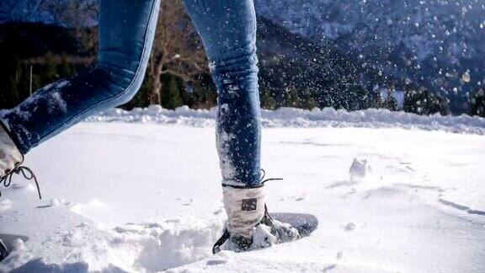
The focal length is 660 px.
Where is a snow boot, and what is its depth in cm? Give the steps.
Pixel: (250, 222)
Edge pixels: (223, 197), (278, 243)
Apparent size = sqrt((278 - 223)^2 + (243 - 197)^2) = 72 px
Physical size ≈ 17.5 cm
Distance from the camera = focal length * physical size / apparent size = 660 * 17.5 / 72 = 160.4 cm
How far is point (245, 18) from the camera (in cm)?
161.9
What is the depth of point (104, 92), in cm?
162.0
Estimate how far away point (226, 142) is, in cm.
162.5
